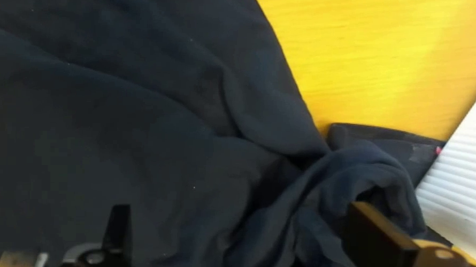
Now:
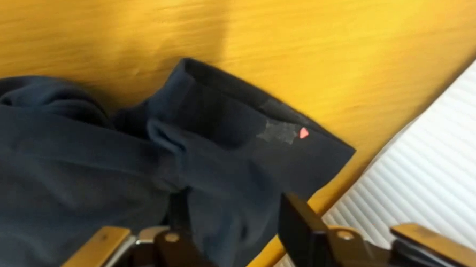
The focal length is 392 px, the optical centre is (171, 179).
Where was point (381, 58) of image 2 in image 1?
out of view
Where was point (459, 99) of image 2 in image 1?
out of view
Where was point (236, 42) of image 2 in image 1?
out of view
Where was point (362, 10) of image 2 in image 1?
out of view
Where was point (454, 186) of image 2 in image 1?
out of view
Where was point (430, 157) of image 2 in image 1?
out of view
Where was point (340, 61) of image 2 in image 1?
out of view
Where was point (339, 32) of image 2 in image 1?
out of view
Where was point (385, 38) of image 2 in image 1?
out of view
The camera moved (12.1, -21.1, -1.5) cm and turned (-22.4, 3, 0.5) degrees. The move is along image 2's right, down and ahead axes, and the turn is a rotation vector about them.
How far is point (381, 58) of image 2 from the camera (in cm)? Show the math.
In image 1: out of view, so can't triangulate
Depth by eye ≈ 23.2 cm
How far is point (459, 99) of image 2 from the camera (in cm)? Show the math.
In image 1: out of view, so can't triangulate
Depth by eye ≈ 22.6 cm
